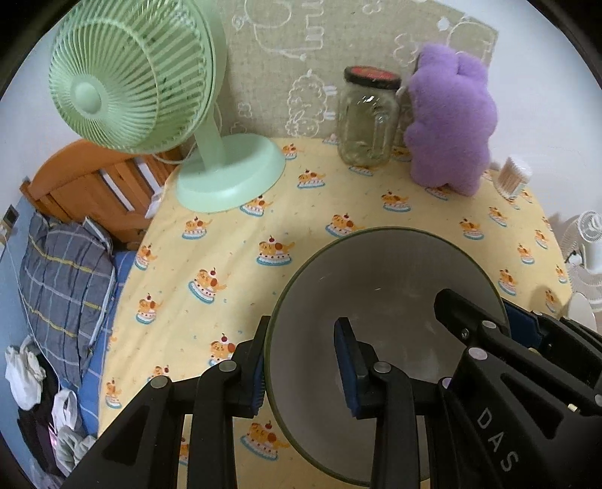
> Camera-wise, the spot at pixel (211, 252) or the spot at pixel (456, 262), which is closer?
spot at pixel (456, 262)
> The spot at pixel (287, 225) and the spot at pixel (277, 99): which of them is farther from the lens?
spot at pixel (277, 99)
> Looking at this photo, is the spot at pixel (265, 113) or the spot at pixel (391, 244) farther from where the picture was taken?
spot at pixel (265, 113)
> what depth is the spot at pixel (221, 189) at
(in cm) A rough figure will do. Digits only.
28
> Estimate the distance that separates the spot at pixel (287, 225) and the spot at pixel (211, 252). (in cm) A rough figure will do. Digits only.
9
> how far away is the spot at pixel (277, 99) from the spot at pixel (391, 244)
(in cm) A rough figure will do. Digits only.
33
